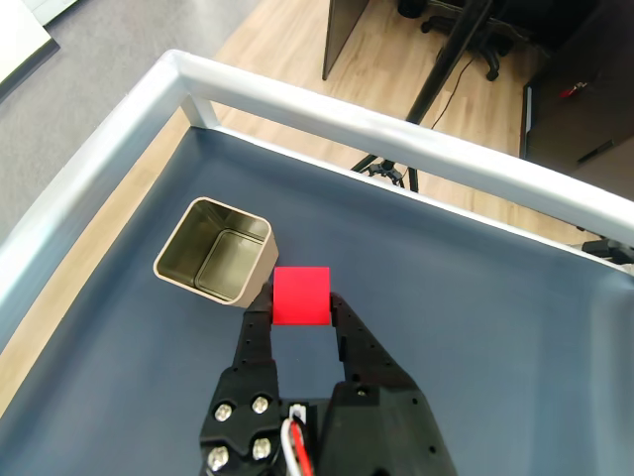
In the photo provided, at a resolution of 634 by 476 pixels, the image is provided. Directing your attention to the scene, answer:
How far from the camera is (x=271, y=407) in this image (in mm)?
75

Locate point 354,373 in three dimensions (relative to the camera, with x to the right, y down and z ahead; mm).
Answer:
(15, 47, 85)

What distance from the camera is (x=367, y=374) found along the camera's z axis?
8.4 centimetres

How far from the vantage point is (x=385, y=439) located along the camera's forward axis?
65 millimetres

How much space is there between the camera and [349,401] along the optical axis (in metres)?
0.07

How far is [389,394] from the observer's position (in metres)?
0.08

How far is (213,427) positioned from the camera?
0.228 ft

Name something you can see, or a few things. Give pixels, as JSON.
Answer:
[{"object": "frame rail", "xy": [395, 140]}, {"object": "red cube", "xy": [300, 296]}, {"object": "container", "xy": [213, 252]}]

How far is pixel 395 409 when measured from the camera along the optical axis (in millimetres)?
73

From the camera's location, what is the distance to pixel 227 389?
80 mm

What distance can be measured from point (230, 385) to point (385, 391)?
0.05 m

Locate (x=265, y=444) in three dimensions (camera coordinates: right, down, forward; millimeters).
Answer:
(-12, 58, 69)

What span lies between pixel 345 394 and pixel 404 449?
20mm
